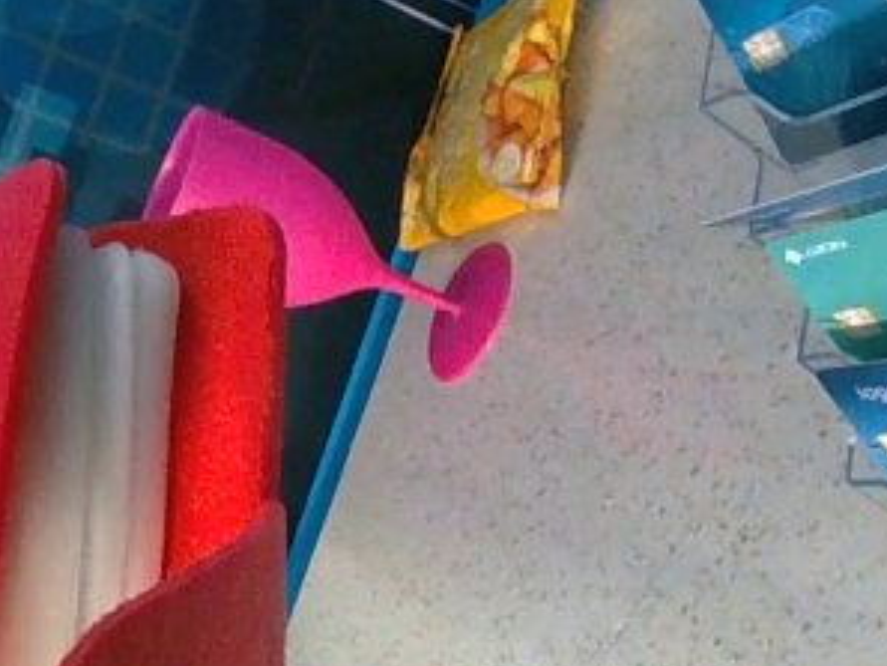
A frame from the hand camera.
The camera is 24.6 centimeters above the counter.
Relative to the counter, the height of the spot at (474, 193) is 2.0 centimeters.
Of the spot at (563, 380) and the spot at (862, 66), the spot at (862, 66) is higher.
